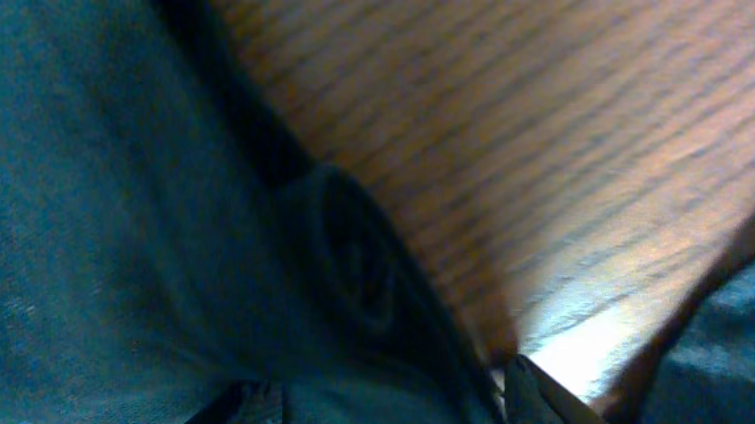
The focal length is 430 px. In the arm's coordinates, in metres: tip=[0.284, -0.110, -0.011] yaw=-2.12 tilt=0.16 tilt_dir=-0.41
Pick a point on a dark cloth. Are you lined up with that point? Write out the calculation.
Dark cloth: at (107, 237)
Going straight down, the gripper lands at: (390, 392)
Error right in the image ≈ -0.058 m
Error up in the image ≈ 0.035 m
Image right, in the arm's axes = (cos(yaw), sin(yaw)) = (cos(-2.12), sin(-2.12)) = (-0.522, -0.853)
Image up, in the arm's axes = (-sin(yaw), cos(yaw)) = (0.853, -0.522)
Move = error right * image right + error up * image up = -0.058 * (-0.522, -0.853) + 0.035 * (0.853, -0.522) = (0.060, 0.031) m
Target = tip + move = (0.284, -0.110) + (0.060, 0.031) = (0.344, -0.079) m
Distance to move = sqrt(0.060^2 + 0.031^2) = 0.068 m
Lined up (within 0.02 m)? 0.068 >= 0.02, so no
